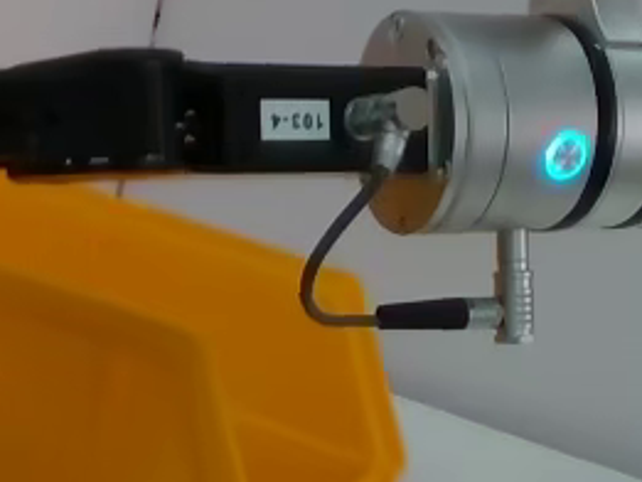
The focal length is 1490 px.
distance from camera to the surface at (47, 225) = 0.542 meters
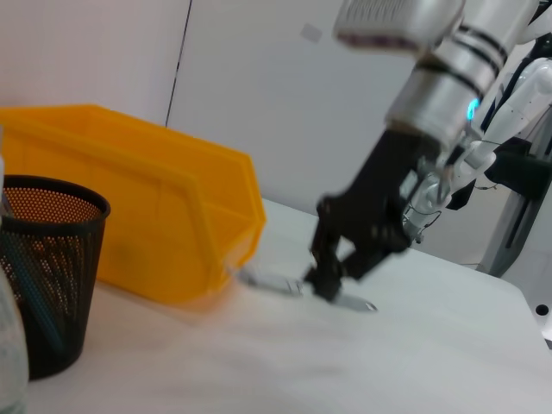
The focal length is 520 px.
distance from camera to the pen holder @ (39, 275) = 0.286 meters
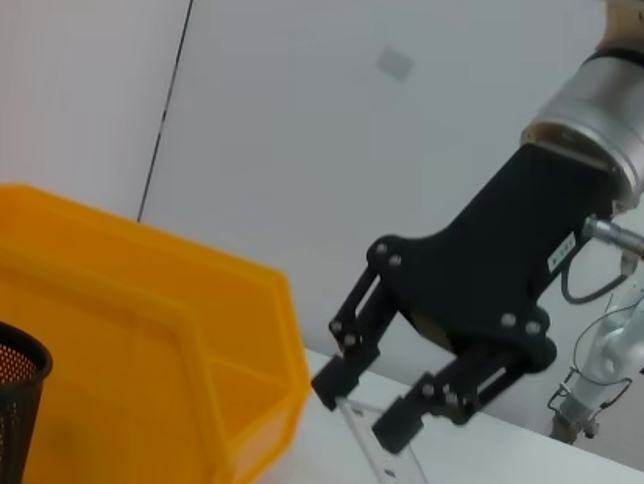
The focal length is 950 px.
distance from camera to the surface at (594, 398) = 1.876 meters
